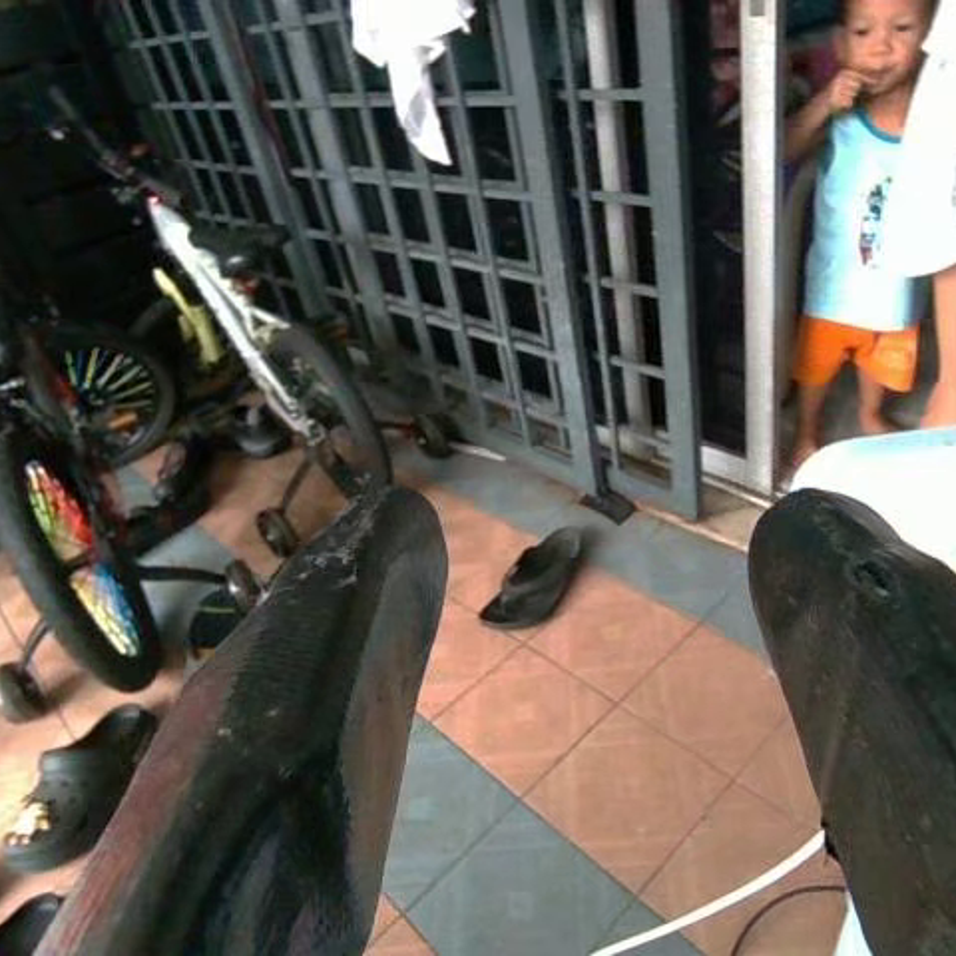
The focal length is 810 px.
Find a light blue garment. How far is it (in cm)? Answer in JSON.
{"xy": [849, 289], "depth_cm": 120.8}
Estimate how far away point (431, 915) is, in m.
0.902
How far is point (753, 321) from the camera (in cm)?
116.6
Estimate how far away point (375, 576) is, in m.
0.075
